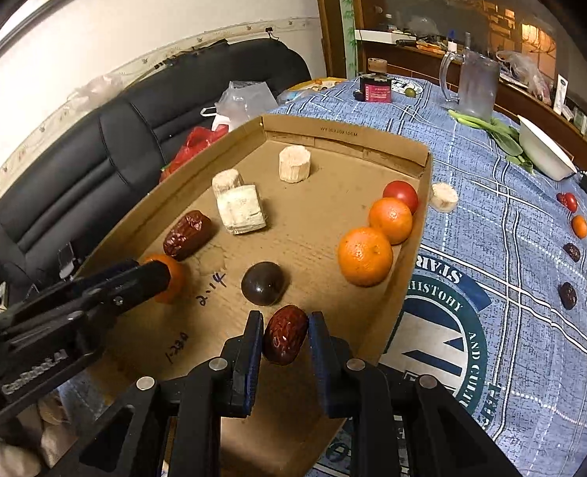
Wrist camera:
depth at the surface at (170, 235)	16.8 centimetres
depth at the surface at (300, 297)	15.1 centimetres
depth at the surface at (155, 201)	19.2 centimetres
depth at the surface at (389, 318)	11.2 centimetres
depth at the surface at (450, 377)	10.6 centimetres
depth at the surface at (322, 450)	7.0 centimetres
